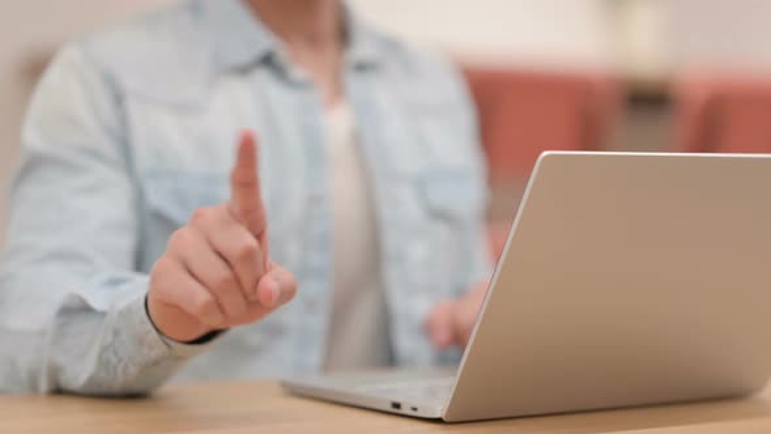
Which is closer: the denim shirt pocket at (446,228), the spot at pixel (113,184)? Pretty sure it's the spot at pixel (113,184).
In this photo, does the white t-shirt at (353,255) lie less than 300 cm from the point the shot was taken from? Yep
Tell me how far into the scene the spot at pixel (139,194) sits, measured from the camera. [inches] The spot at pixel (139,194) sits about 57.0 in away.
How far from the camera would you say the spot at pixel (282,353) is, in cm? Close to 148.8 cm.
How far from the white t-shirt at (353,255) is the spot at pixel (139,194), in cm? It comes to 23.2 cm.
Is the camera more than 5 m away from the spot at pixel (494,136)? Nope
